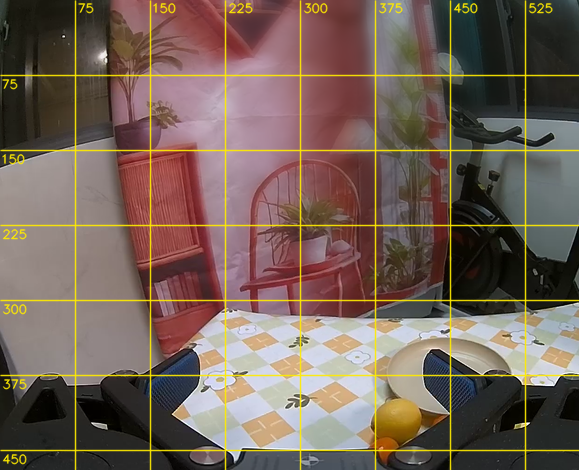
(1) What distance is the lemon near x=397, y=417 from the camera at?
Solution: 35.5 centimetres
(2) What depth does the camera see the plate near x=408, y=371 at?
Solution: 50.0 centimetres
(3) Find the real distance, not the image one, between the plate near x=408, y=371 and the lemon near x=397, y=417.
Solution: 15.8 centimetres
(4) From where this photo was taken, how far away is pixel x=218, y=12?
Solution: 85.4 centimetres
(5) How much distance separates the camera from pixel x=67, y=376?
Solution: 105.3 centimetres
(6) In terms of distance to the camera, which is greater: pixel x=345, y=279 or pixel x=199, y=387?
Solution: pixel x=345, y=279
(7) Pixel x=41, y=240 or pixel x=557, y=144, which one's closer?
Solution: pixel x=41, y=240
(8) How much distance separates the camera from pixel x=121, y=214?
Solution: 110.1 centimetres
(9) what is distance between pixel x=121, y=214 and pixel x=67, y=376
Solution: 65.6 centimetres
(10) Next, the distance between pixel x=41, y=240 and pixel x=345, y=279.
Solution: 109.0 centimetres
